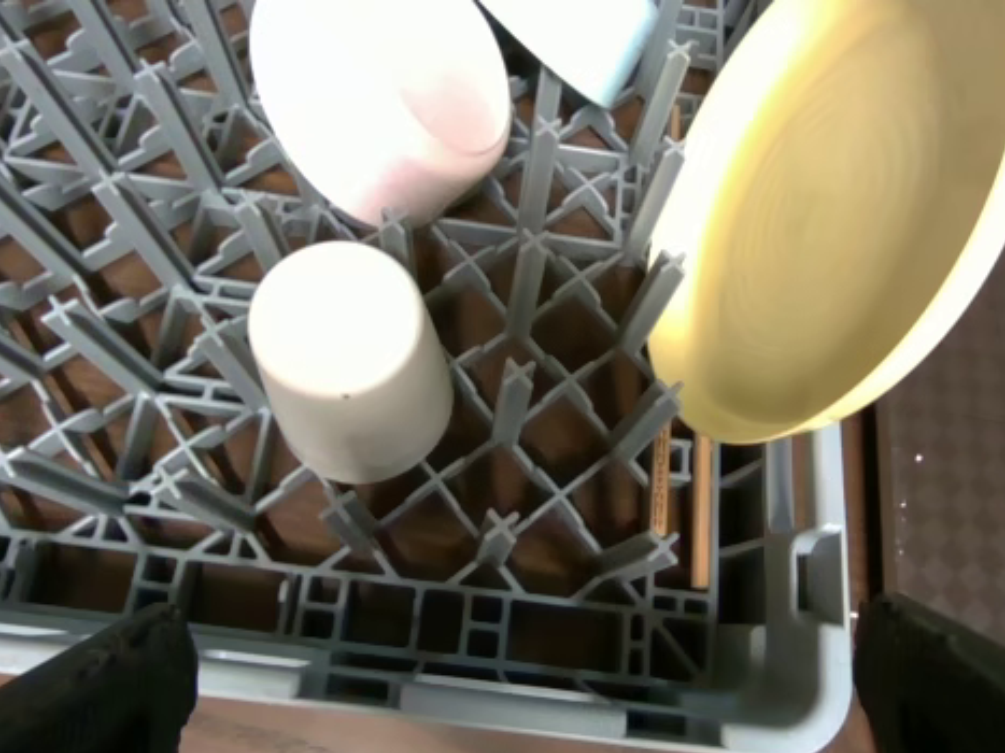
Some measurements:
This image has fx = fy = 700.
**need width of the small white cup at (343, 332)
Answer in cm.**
5.7 centimeters

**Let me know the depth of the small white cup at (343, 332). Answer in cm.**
22.5 centimeters

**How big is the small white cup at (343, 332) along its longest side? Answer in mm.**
91 millimeters

